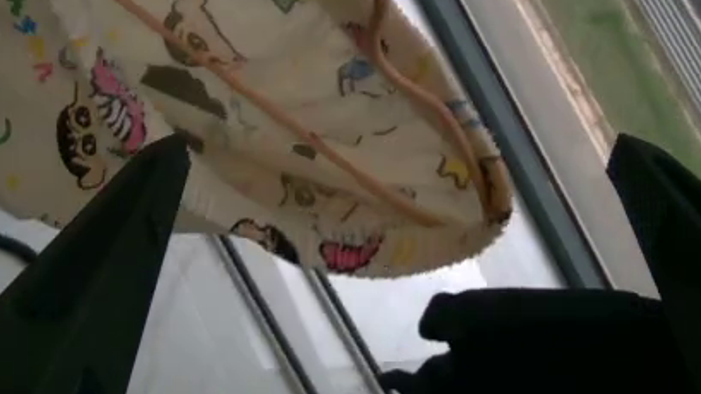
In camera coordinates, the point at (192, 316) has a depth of 89.4 cm.
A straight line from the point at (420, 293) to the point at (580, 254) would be 37.0 cm long.
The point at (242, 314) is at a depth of 92.5 cm.
